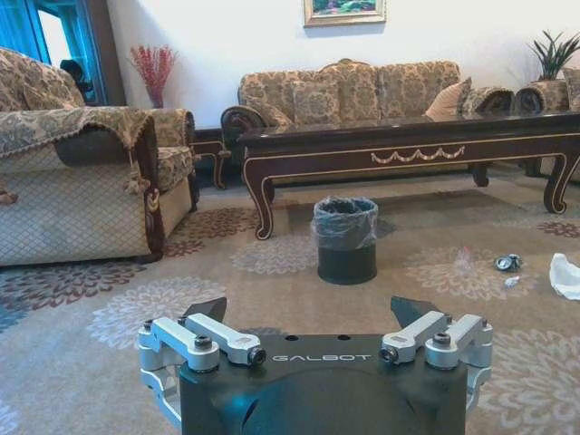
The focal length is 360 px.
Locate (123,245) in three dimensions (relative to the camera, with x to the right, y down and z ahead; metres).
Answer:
(-0.719, 0.097, 1.521)

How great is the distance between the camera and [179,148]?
2059mm

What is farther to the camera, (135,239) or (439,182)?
(439,182)

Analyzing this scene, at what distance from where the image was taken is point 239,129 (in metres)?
2.723

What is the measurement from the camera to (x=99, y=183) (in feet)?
4.748

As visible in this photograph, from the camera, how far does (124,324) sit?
44.27 inches

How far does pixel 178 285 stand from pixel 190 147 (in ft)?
3.964

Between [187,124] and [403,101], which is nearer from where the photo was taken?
[187,124]

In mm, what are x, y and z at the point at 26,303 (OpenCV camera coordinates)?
(-977, 297, 1305)

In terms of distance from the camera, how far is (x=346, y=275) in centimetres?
127.7

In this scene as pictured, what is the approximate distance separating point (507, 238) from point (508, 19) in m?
3.024

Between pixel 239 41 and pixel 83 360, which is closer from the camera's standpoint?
pixel 83 360

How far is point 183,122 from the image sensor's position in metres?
2.199

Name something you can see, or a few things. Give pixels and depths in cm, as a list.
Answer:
- paper (564, 275): 116.7 cm
- bin (345, 239): 123.1 cm

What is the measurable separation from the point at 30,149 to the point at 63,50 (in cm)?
241.5

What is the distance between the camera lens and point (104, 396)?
2.735 ft

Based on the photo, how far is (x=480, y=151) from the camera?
171.8 centimetres

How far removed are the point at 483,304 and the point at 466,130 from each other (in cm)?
92.8
